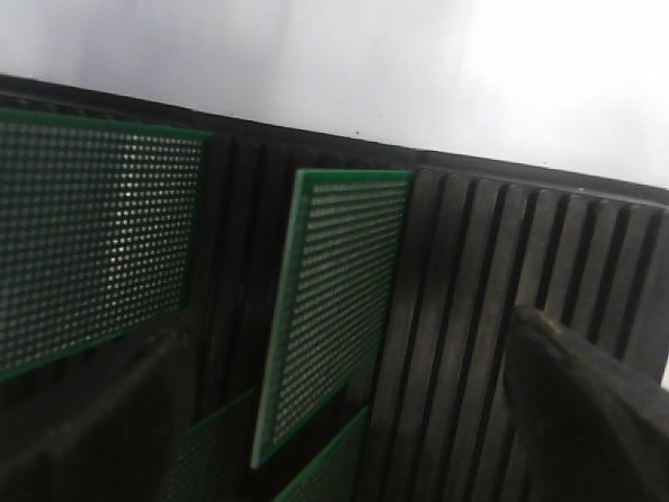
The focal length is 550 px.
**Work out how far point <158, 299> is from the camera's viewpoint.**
Relative to the camera, point <158, 299> sits at a depth of 17.1 centimetres.

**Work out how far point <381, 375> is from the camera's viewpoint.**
Relative to the camera, point <381, 375> sits at a depth of 18.2 centimetres.

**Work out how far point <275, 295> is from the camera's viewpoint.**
Relative to the camera, point <275, 295> sits at a depth of 18.0 centimetres.

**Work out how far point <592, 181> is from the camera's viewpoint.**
Relative to the camera, point <592, 181> sits at a depth of 20.0 centimetres.

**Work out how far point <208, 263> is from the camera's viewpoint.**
Relative to the camera, point <208, 263> sits at a depth of 18.0 centimetres.

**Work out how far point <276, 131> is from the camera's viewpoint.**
Relative to the camera, point <276, 131> sits at a depth of 20.1 centimetres.

